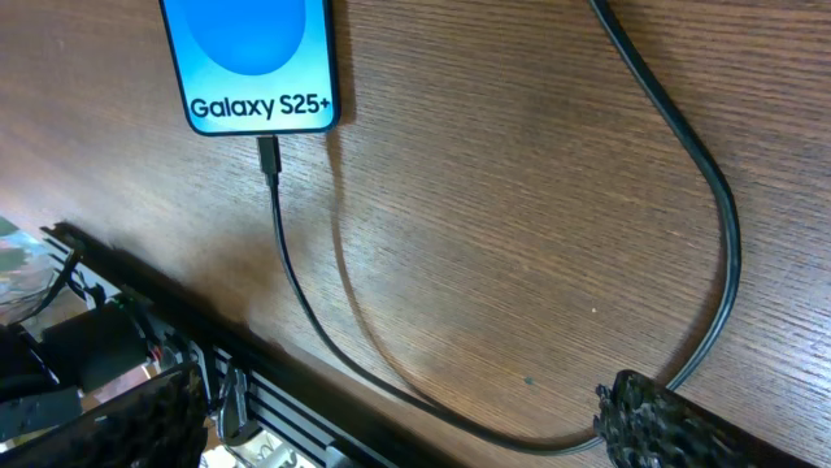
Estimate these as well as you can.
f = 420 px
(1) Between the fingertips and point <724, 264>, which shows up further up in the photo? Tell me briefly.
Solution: In the photo, point <724, 264> appears further up.
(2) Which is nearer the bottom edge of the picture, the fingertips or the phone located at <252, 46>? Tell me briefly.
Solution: The fingertips are nearer the bottom of the picture than the phone located at <252, 46>.
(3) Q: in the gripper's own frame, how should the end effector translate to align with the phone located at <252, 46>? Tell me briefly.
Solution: Move 7.6 cm left and 6.9 cm up.
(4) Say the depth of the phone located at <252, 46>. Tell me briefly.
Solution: It's about 19.8 cm away.
